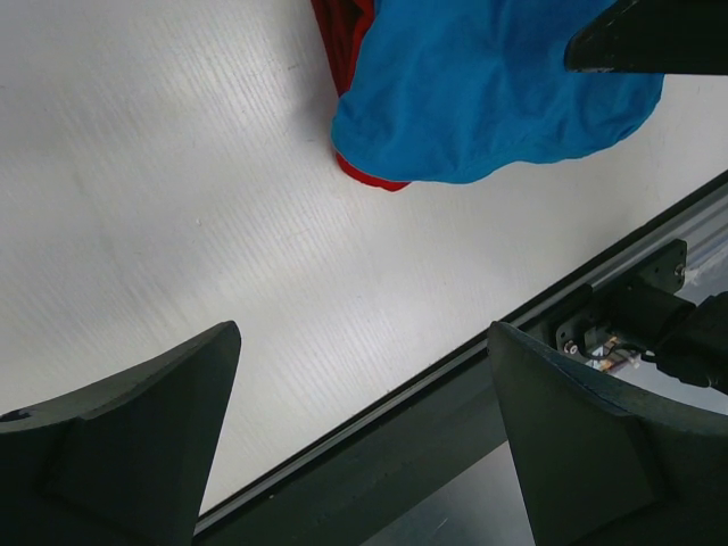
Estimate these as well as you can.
Along the viewing direction, how far away is the surface at 300,378? -> 34.4 centimetres
How distant is the surface at 579,522 from the surface at 300,378? -> 27.6 centimetres
What is the distance between the camera and the surface at 484,445? -> 48.0 centimetres
